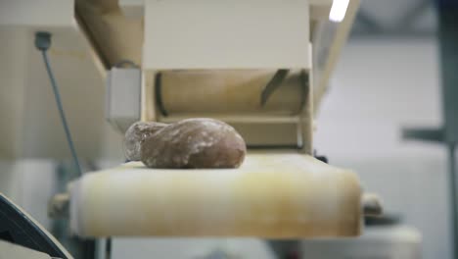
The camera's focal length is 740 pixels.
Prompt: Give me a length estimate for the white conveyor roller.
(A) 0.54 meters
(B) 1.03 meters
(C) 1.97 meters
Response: A

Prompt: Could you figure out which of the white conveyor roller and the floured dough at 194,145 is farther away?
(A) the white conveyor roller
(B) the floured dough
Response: B

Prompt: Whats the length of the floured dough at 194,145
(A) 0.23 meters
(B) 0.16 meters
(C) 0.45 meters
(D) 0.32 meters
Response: A

